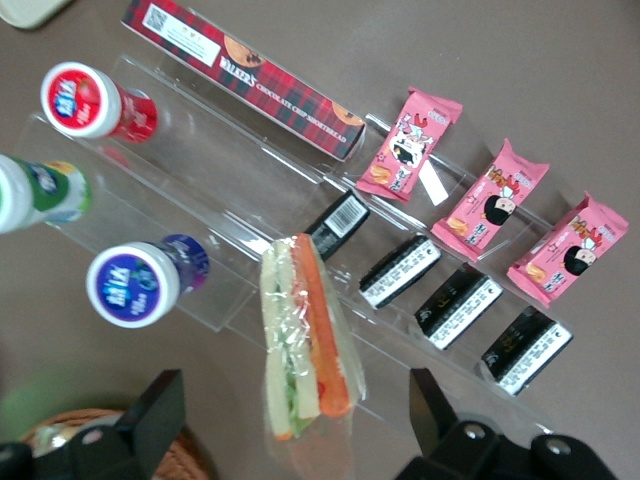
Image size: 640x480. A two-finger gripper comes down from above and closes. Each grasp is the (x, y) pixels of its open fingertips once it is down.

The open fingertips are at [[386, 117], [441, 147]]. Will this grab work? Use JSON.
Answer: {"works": true}

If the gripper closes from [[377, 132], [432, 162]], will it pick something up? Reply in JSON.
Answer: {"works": true}

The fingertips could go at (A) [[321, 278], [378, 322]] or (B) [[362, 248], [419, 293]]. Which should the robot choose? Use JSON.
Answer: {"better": "B", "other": "finger_hits_object"}

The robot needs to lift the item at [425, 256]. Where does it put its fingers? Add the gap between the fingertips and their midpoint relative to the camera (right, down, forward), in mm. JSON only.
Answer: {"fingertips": [[444, 262], [499, 303]], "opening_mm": 63, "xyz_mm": [134, 38, 349]}

